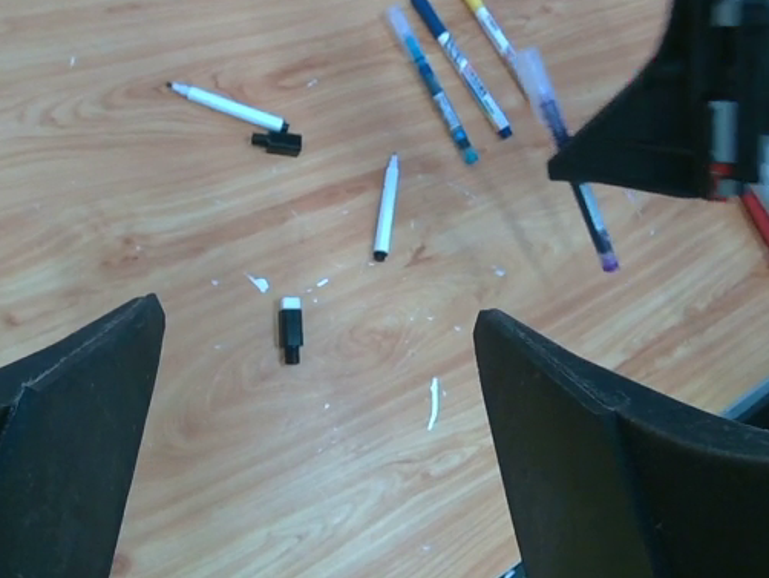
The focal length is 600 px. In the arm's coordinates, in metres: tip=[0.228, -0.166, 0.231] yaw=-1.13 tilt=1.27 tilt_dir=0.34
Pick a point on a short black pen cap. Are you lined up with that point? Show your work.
Short black pen cap: at (291, 330)
Going straight down, the gripper lands at: (205, 406)
Gap right in the picture ≈ 0.047 m
Gap up in the picture ≈ 0.046 m
Picture right, in the arm's axes = (cos(yaw), sin(yaw)) = (cos(-1.13), sin(-1.13)) = (0.427, -0.904)
Picture up, in the arm's axes = (-sin(yaw), cos(yaw)) = (0.904, 0.427)
Move = gap right × picture right + gap up × picture up = 0.047 × (0.427, -0.904) + 0.046 × (0.904, 0.427) = (0.062, -0.023) m
New position = tip + move = (0.228, -0.166) + (0.062, -0.023) = (0.290, -0.189) m
Distance to move = √(0.062² + (-0.023)²) = 0.066 m
Lined up (within 0.02 m)? 0.066 ≥ 0.02, so no
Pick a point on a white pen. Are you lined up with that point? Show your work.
White pen: at (225, 108)
Going straight down, the gripper lands at: (205, 406)
Gap right in the picture ≈ -0.004 m
Gap up in the picture ≈ 0.194 m
Picture right, in the arm's axes = (cos(yaw), sin(yaw)) = (cos(-1.13), sin(-1.13)) = (0.427, -0.904)
Picture up, in the arm's axes = (-sin(yaw), cos(yaw)) = (0.904, 0.427)
Move = gap right × picture right + gap up × picture up = -0.004 × (0.427, -0.904) + 0.194 × (0.904, 0.427) = (0.174, 0.086) m
New position = tip + move = (0.228, -0.166) + (0.174, 0.086) = (0.402, -0.080) m
Distance to move = √(0.174² + 0.086²) = 0.194 m
Lined up (within 0.02 m)? 0.194 ≥ 0.02, so no
